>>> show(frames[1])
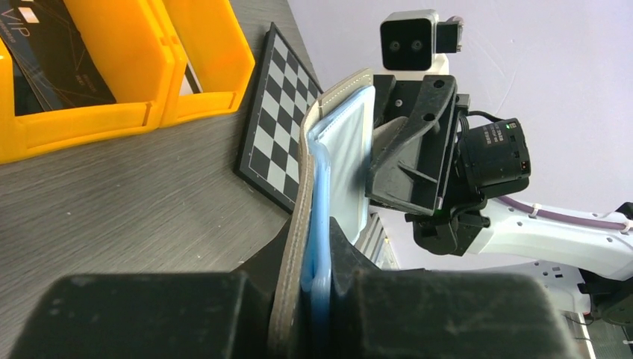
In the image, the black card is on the left.
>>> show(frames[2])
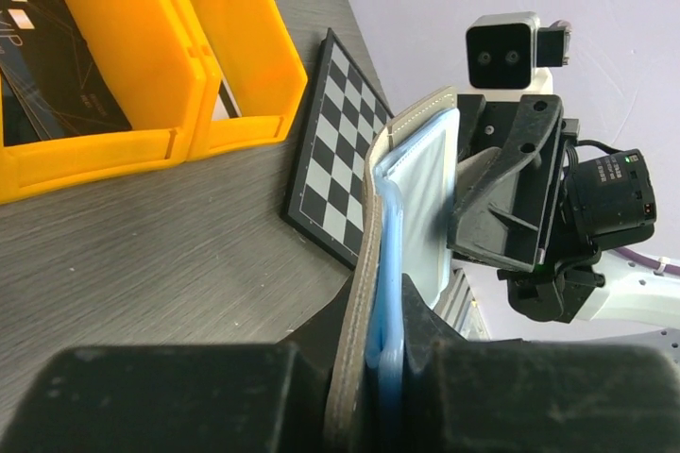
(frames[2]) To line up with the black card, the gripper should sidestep left.
